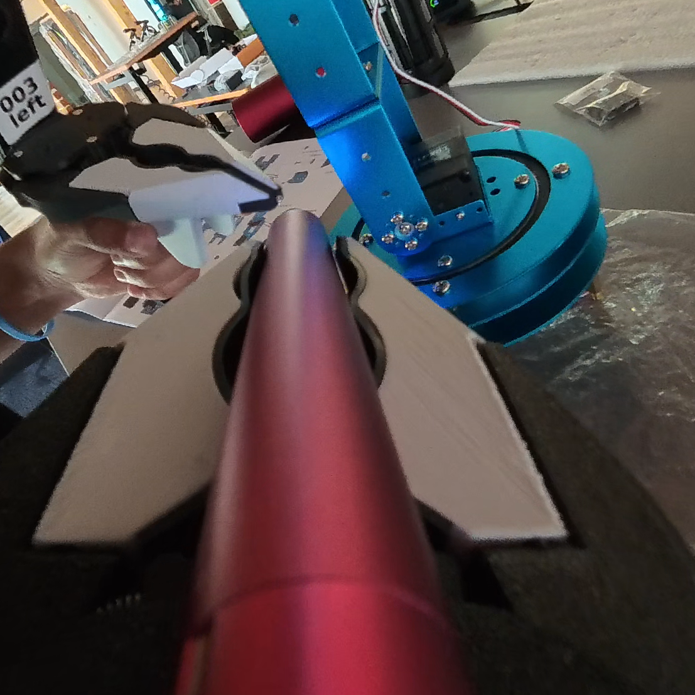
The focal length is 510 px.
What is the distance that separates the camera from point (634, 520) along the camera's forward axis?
7.1 cm

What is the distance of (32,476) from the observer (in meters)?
0.069

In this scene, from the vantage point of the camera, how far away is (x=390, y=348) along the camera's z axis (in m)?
0.095

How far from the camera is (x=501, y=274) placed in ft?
0.604

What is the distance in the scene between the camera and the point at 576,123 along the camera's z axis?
349 millimetres

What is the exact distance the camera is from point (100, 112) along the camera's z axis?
26.0 centimetres

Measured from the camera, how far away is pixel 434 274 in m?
0.200

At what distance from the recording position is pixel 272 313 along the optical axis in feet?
0.297

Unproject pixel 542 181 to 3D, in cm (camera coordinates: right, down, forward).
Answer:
(7.9, -7.0, 20.8)

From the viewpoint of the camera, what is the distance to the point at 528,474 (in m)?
0.075

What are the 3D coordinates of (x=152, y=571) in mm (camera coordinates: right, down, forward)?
(-23, 25, 61)
